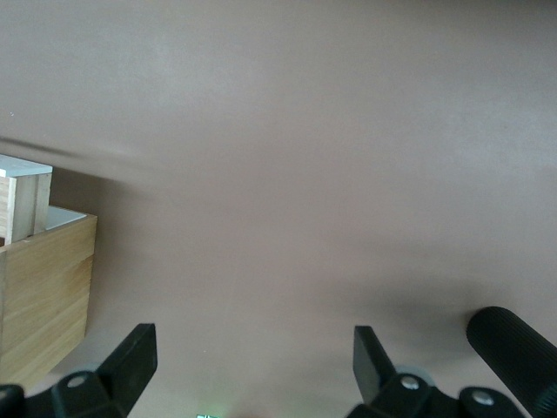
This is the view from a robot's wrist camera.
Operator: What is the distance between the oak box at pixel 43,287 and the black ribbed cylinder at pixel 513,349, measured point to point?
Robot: about 70 cm
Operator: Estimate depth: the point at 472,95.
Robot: about 53 cm
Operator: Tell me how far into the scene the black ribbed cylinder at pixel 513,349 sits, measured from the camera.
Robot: about 49 cm
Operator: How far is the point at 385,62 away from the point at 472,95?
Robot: about 15 cm
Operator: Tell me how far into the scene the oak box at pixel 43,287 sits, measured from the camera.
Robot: about 50 cm
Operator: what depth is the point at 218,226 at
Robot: about 60 cm
